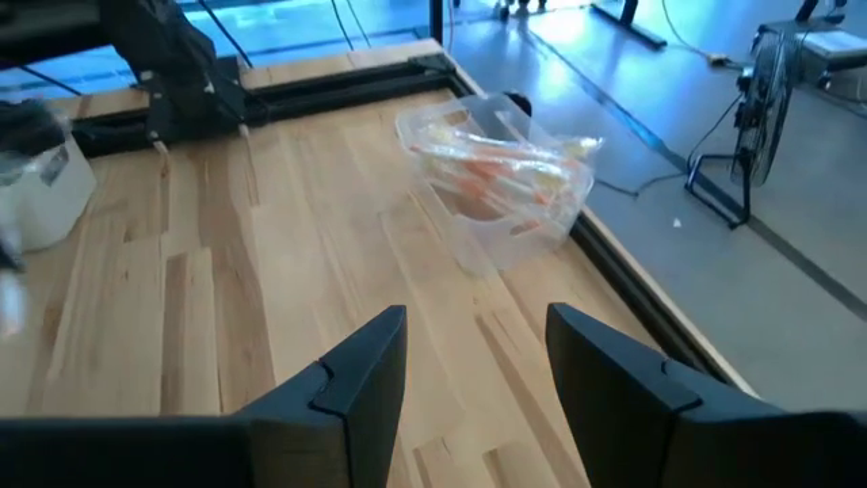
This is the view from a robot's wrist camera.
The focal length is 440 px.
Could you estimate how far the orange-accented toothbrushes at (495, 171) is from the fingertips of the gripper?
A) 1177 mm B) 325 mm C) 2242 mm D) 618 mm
B
